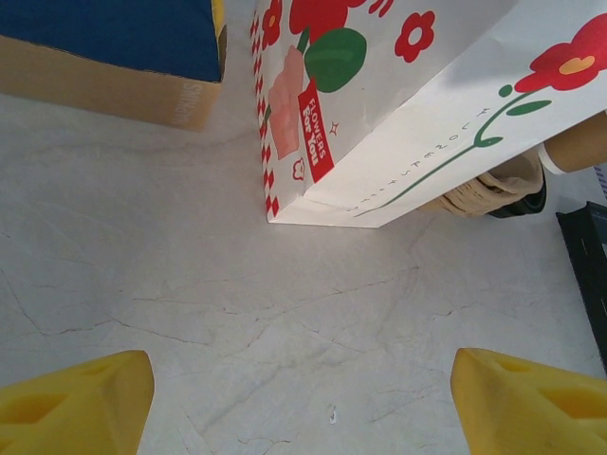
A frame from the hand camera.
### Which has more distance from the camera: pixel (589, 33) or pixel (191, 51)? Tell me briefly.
Pixel (191, 51) is further.

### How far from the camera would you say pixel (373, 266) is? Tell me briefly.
33.1 centimetres.

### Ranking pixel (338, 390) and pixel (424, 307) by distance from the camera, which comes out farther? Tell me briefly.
Probably pixel (424, 307).

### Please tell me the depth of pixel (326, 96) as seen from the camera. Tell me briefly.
Estimated at 22.3 centimetres.

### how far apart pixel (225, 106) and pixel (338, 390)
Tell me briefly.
Looks like 24.4 centimetres.

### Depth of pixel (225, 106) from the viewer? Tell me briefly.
Around 31.4 centimetres.

